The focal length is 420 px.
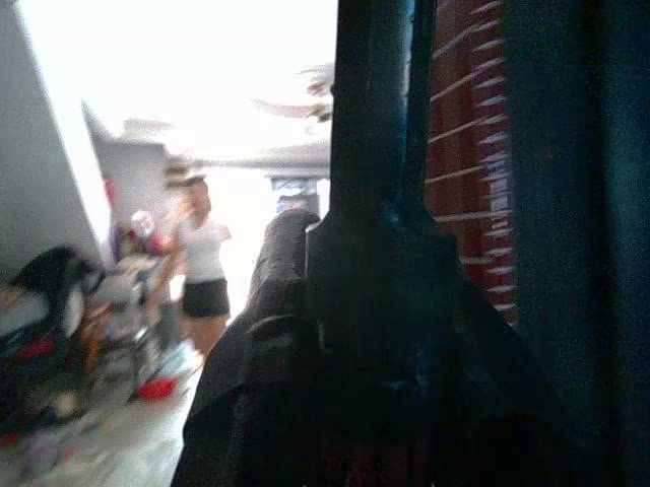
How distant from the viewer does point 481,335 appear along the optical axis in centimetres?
6.4

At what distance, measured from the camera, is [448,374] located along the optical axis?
6.2cm

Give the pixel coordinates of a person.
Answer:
[204,268]

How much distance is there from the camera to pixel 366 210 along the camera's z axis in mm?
60

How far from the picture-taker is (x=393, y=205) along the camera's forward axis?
0.198 ft

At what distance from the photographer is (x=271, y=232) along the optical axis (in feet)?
0.318

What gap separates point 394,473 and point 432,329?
25mm

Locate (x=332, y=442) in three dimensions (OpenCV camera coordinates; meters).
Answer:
(0.001, 0.030, 0.062)

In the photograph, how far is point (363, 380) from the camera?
61 millimetres

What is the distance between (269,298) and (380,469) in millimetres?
32

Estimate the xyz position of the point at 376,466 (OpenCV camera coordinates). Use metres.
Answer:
(0.008, 0.035, 0.064)

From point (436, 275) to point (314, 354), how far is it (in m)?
0.022

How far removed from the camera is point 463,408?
6.0 centimetres

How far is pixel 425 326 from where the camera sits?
0.060m
